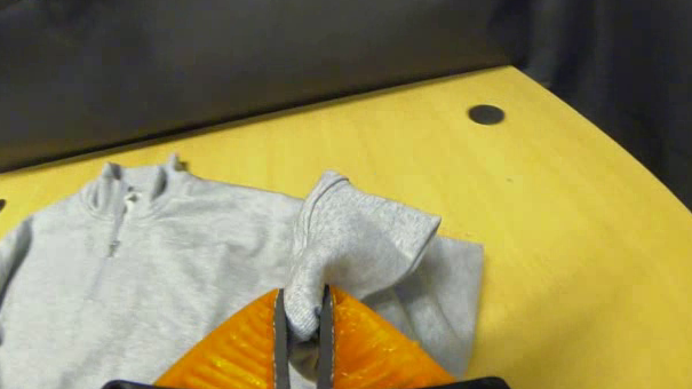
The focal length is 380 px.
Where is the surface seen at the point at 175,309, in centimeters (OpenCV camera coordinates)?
(-15.3, 12.8, 30.2)

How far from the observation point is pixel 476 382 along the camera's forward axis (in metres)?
0.081

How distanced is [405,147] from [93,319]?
43.5cm

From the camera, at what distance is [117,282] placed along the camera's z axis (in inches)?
12.95

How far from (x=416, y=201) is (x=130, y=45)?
45.8 cm

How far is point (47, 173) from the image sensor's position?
510 mm

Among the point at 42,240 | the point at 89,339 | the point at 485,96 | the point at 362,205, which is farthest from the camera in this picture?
the point at 485,96

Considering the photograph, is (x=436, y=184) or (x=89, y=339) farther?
(x=436, y=184)

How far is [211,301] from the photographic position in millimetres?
309

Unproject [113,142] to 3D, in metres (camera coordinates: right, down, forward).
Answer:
(-0.395, -0.088, 0.530)

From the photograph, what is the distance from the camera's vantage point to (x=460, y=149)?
0.450 m

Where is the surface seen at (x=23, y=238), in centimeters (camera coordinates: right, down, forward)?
(-42.5, 9.2, 35.0)

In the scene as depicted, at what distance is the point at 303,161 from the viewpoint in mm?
473

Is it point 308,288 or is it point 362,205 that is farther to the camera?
point 362,205

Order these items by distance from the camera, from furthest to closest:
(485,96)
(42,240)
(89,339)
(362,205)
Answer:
(485,96), (42,240), (89,339), (362,205)

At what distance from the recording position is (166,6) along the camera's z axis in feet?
1.296

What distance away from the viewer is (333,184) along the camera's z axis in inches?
8.20

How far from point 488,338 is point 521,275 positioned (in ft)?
0.242

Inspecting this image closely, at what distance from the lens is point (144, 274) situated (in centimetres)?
33.7

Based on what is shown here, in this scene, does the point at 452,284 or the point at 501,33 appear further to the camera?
the point at 501,33

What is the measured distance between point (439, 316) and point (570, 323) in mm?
116

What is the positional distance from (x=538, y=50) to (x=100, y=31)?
780 millimetres

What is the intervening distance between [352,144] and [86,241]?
0.380 metres
